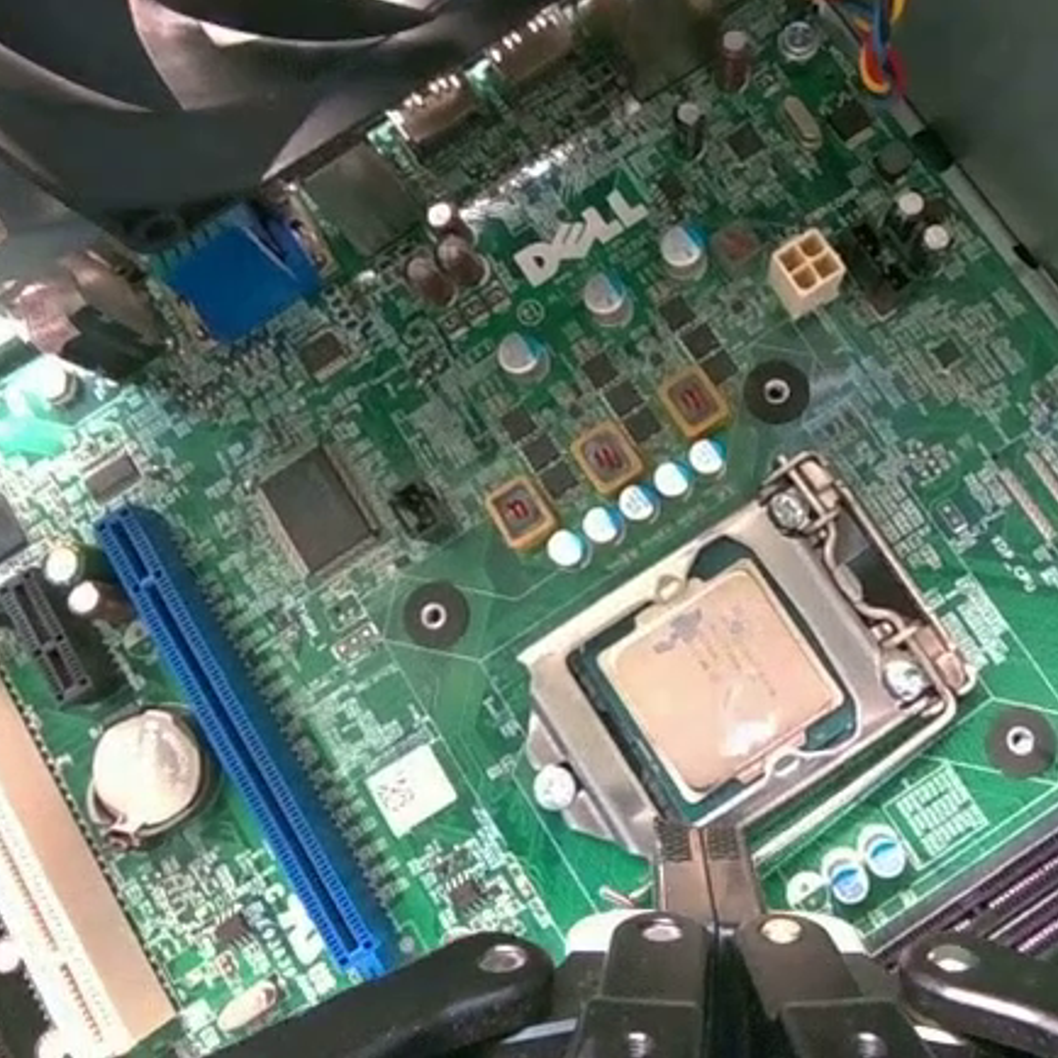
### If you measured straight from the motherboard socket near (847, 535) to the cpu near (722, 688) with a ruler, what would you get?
1.4 in

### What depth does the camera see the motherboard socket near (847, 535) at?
6.8 in

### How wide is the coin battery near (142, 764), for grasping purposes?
0.9 in

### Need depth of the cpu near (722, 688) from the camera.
6.5 in

